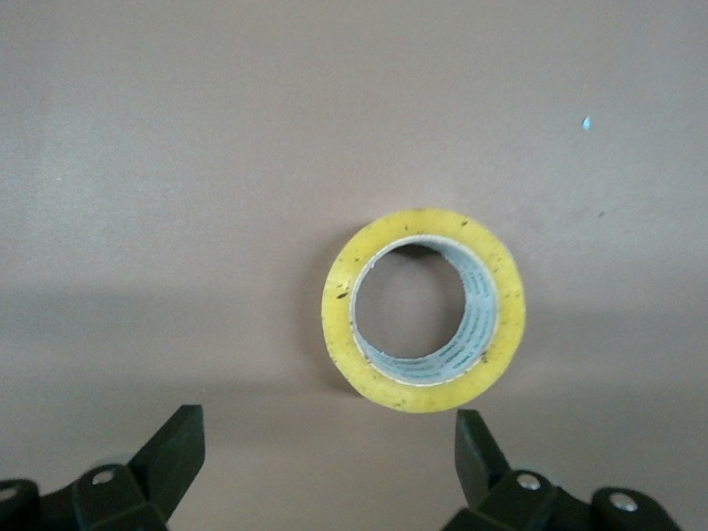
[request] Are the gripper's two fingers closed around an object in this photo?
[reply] No, the two fingers are apart and holding nothing.
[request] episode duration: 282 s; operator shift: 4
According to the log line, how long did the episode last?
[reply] 282 seconds
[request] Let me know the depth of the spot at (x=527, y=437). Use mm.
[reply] Its depth is about 283 millimetres.
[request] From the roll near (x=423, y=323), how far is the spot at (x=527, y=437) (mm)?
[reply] About 104 millimetres, straight-line.
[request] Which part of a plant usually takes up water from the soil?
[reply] The roots
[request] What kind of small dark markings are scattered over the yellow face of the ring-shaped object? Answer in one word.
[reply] Specks
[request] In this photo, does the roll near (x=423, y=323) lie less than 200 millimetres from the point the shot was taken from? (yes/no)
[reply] no
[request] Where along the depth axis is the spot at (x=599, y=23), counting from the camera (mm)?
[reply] It's roughly 278 millimetres from the lens.
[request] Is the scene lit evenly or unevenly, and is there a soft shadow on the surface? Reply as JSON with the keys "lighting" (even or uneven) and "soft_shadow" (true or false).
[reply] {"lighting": "uneven", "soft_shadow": true}
